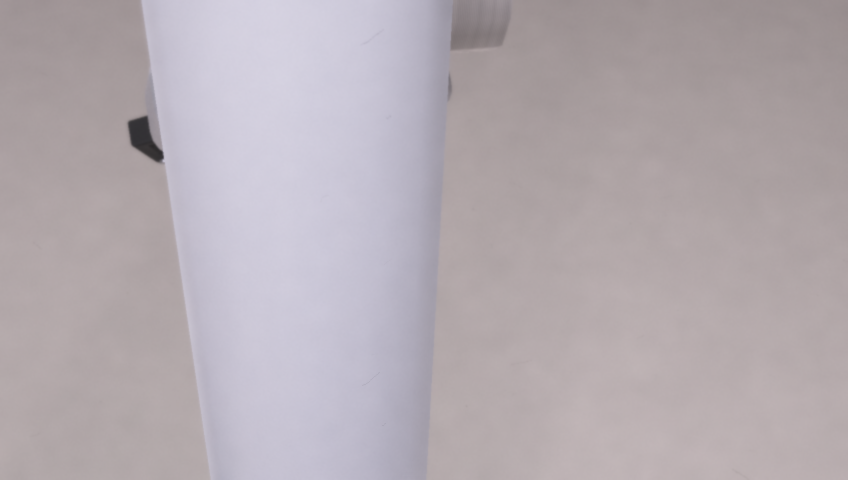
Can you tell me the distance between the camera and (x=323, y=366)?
0.829ft

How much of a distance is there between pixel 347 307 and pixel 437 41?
6.0 centimetres

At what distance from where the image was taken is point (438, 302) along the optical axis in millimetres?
951

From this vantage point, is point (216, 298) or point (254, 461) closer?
point (216, 298)

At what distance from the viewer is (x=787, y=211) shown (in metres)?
1.088

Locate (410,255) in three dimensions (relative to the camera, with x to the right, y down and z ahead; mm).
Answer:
(-3, 3, 245)

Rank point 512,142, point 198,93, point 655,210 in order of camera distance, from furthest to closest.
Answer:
point 512,142 > point 655,210 > point 198,93

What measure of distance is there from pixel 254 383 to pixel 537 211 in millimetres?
848

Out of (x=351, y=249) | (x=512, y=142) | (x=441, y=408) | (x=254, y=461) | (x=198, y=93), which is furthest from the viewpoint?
(x=512, y=142)

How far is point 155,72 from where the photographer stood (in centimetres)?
22.5

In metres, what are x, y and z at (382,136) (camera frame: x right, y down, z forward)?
(-0.008, -0.019, 0.218)

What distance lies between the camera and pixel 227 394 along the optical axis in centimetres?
26.8

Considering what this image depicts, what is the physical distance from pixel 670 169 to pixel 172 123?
0.992m

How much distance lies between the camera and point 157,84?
226 millimetres

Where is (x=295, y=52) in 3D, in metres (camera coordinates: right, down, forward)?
(-0.022, -0.032, 0.199)

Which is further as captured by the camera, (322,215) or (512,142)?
(512,142)

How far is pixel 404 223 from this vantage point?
0.237 metres

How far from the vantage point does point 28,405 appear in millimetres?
833

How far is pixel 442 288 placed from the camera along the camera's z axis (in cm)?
97.0

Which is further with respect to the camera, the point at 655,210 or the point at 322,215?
the point at 655,210

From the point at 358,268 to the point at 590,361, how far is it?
0.659 meters

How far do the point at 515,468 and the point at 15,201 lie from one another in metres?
0.603

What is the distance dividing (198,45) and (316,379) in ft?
0.274
